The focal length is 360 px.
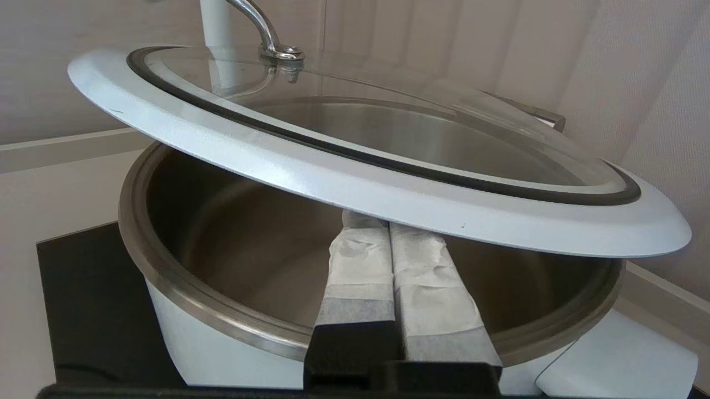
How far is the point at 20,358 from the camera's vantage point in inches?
8.88

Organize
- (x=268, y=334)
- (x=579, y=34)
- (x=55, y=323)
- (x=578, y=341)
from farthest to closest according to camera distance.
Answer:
(x=579, y=34) → (x=55, y=323) → (x=578, y=341) → (x=268, y=334)

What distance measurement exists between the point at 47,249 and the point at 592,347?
1.331 feet

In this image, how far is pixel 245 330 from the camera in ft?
0.414

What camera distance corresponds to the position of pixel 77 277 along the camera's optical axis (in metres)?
0.283

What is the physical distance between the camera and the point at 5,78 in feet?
1.369

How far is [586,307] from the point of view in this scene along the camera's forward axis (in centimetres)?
16.0

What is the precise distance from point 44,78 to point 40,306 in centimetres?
32.9

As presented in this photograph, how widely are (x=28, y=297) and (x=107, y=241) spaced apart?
0.232 feet

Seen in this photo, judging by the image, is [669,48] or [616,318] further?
[669,48]

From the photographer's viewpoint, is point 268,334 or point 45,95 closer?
point 268,334

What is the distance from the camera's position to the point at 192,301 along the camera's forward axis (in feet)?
0.431

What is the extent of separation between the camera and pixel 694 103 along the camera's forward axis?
291 millimetres

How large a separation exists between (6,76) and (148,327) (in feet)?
1.284

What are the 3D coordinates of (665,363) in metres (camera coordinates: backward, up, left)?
(-0.159, -0.074, -0.139)

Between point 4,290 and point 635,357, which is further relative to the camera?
point 4,290

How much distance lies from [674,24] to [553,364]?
306 mm

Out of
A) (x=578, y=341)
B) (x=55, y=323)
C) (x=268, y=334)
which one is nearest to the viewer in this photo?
(x=268, y=334)

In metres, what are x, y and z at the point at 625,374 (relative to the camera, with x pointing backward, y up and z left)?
(-0.157, -0.077, -0.119)

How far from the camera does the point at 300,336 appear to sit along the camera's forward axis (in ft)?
0.397

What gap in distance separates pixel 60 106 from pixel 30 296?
1.009 feet

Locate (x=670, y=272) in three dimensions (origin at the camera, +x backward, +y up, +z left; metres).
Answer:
(-0.332, -0.067, -0.295)

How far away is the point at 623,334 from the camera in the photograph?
17.2 cm
